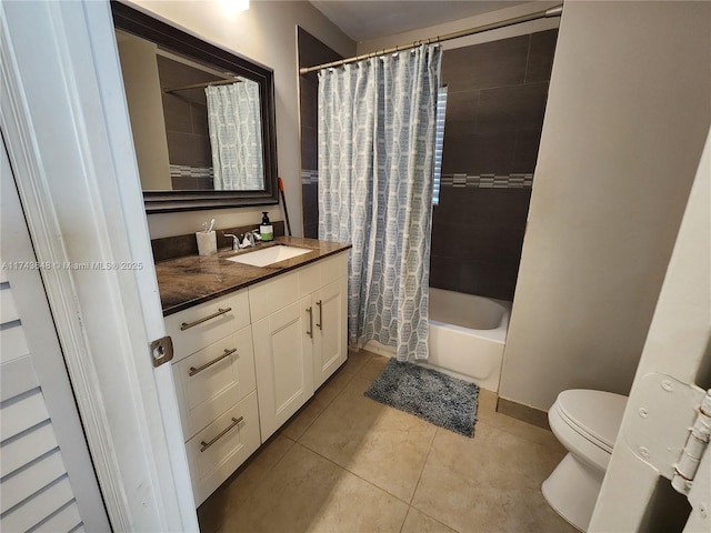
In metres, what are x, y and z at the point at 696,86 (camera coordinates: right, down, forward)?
(1.26, -0.67, 1.07)

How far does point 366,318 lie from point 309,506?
3.80ft

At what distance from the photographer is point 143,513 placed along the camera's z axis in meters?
0.63

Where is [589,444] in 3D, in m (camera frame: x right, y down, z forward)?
(0.85, 0.65, 1.05)

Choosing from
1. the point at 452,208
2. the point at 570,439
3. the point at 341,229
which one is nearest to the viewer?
the point at 570,439

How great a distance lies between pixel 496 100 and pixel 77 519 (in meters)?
2.81

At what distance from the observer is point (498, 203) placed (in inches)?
89.4

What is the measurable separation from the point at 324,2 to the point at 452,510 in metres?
2.89

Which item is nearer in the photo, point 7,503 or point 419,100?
point 7,503

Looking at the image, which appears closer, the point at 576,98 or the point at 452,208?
the point at 576,98

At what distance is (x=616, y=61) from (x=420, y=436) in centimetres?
187

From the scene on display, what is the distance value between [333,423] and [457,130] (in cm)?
226

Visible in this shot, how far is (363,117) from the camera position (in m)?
1.81

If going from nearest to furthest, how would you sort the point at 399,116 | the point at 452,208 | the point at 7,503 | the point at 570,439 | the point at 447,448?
the point at 7,503
the point at 570,439
the point at 447,448
the point at 399,116
the point at 452,208

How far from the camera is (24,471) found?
498 mm

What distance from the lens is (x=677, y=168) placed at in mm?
1137

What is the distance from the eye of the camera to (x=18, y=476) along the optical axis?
19.3 inches

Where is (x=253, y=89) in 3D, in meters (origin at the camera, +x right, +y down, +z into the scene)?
(-0.58, -1.02, 1.67)

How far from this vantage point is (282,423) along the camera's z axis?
1412 mm

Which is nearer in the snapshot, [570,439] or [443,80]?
[570,439]

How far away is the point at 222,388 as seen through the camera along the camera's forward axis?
3.51 ft

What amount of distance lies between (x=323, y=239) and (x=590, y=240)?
154cm

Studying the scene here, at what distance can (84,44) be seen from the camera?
0.41 metres
